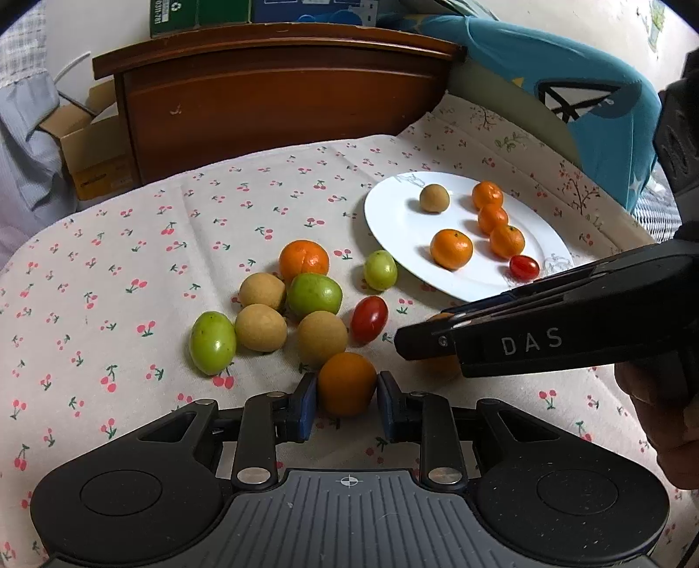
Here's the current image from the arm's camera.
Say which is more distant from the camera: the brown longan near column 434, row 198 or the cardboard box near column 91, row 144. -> cardboard box
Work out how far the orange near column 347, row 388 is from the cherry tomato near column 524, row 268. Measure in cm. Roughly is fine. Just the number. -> 19
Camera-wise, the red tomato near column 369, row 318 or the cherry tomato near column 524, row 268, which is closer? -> red tomato
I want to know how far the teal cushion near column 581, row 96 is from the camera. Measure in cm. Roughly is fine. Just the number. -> 24
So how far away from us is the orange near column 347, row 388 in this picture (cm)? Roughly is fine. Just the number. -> 14
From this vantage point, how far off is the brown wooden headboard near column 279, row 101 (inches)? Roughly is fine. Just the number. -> 14
